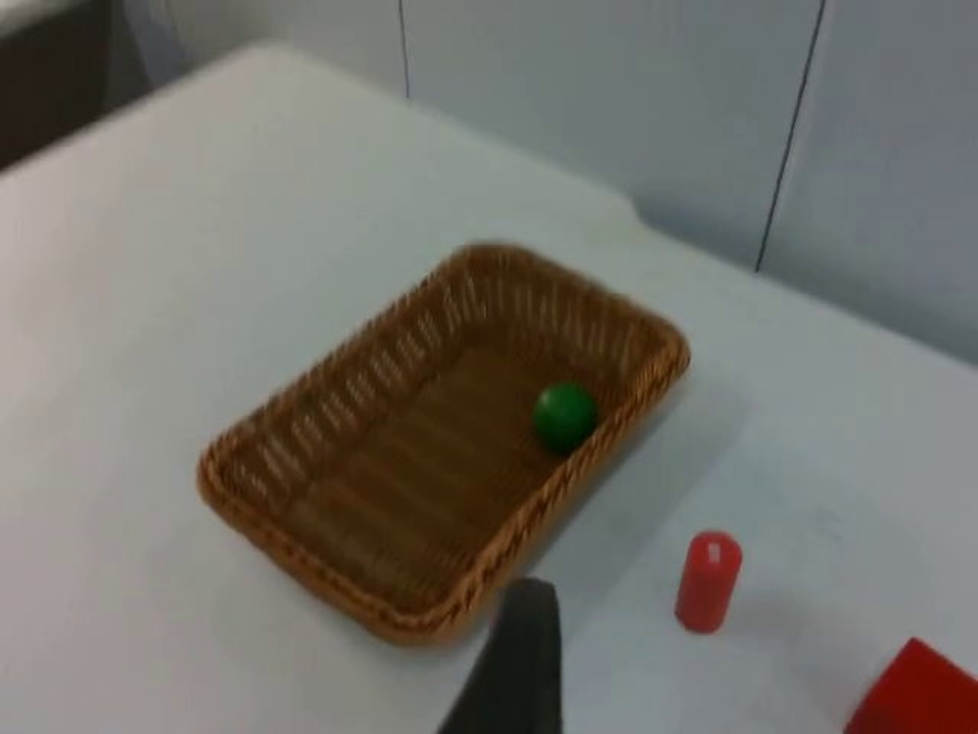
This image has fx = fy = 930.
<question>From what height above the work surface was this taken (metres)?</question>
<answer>0.494m.</answer>
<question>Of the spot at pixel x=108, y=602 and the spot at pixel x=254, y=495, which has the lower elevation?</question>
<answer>The spot at pixel x=108, y=602.</answer>
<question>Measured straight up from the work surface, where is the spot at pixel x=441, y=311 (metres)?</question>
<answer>0.045m.</answer>
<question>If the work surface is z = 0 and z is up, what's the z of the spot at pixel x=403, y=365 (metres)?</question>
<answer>0.030m.</answer>
